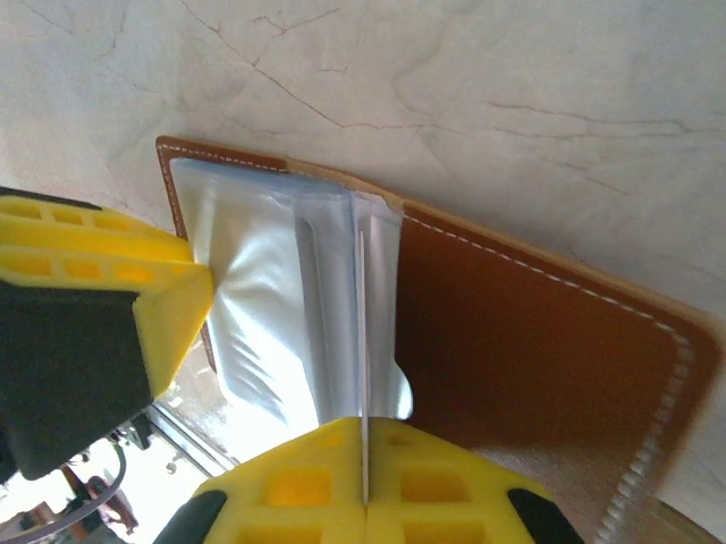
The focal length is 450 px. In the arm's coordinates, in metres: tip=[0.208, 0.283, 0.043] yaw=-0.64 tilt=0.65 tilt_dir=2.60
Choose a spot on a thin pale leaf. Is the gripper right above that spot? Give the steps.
Thin pale leaf: pixel (363, 329)
Where the gripper would land: (430, 368)
Gap right in the image ≈ -0.015 m
Gap up in the image ≈ 0.010 m
Image right, in the arm's axes = (cos(yaw), sin(yaw)) = (cos(-0.64), sin(-0.64)) = (0.802, -0.597)
Image up, in the arm's axes = (-sin(yaw), cos(yaw)) = (0.597, 0.802)
Move = gap right * image right + gap up * image up = -0.015 * (0.802, -0.597) + 0.010 * (0.597, 0.802) = (-0.006, 0.017) m
New position = tip + move = (0.208, 0.283) + (-0.006, 0.017) = (0.202, 0.300) m
Length of the move = sqrt((-0.006)^2 + 0.017^2) = 0.018 m
Lined up (within 0.02 m)? 0.018 < 0.02, so yes
